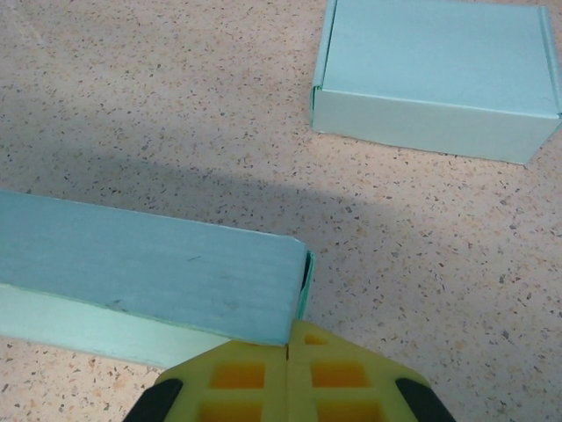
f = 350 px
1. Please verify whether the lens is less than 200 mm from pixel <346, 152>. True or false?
False
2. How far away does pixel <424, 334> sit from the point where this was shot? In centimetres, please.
I'd say 18.9 cm.
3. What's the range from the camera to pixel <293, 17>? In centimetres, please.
Estimated at 30.9 cm.
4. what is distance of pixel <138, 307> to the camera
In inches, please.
Pixel <138, 307> sits about 3.3 in away.
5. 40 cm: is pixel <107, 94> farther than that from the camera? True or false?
False
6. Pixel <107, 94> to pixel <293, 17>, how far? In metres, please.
Approximately 0.176 m.
